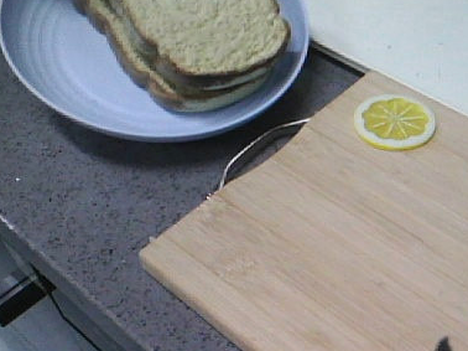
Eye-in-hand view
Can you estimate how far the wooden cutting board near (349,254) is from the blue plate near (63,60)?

30.1 cm

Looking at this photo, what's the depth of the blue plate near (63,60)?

49.7 cm

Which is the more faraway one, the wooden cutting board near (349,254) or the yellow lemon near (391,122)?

the yellow lemon

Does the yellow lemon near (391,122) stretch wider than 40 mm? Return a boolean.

true

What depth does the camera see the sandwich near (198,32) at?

44.2 cm

